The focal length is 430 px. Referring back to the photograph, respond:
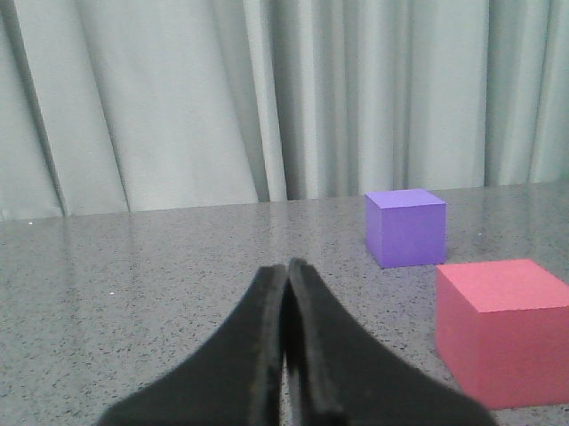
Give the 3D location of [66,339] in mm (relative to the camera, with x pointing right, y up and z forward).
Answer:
(-164, -110, 330)

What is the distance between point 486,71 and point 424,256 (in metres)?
0.37

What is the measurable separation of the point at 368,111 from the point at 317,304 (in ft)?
1.92

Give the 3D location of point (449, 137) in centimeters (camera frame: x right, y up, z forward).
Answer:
(24.9, 8.5, 66.4)

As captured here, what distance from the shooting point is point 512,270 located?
26.3 centimetres

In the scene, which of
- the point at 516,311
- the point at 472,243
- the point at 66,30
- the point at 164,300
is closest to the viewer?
the point at 516,311

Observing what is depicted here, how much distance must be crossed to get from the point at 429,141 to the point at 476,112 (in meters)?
0.08

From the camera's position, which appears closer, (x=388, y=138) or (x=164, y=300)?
(x=164, y=300)

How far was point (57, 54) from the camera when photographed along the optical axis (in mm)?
595

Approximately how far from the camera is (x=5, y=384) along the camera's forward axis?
0.925 feet

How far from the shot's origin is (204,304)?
367mm

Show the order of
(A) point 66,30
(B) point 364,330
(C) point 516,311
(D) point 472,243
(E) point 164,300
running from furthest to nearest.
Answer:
(A) point 66,30
(D) point 472,243
(E) point 164,300
(C) point 516,311
(B) point 364,330

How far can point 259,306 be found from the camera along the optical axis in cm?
9.3

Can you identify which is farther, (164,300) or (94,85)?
(94,85)

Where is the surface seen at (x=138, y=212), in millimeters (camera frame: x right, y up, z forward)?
(-223, -29, 663)

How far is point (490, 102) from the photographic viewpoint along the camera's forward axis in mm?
673

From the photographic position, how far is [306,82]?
0.64 m

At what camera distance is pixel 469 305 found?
230mm

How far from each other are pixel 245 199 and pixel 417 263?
326 millimetres

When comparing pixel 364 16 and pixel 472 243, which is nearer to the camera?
pixel 472 243

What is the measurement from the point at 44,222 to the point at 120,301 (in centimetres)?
34.1

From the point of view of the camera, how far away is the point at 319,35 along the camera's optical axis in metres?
0.62

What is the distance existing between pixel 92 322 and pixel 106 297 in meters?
0.04
